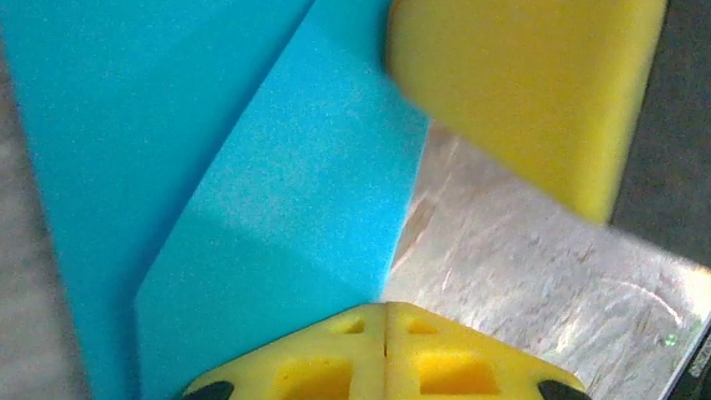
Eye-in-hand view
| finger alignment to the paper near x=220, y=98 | left by 0.022 m / up by 0.050 m |
